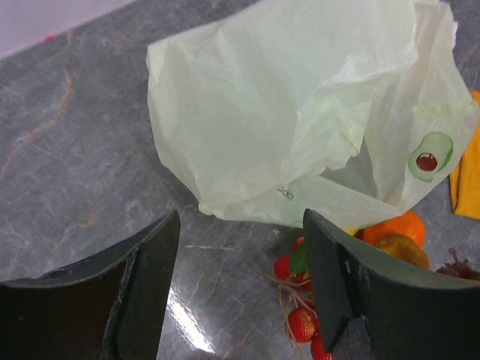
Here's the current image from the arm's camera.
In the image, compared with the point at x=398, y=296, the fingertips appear higher.
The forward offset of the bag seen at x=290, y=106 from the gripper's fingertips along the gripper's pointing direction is 0.140 m.
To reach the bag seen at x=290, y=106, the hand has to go right.
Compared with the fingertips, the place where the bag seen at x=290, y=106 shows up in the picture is higher.
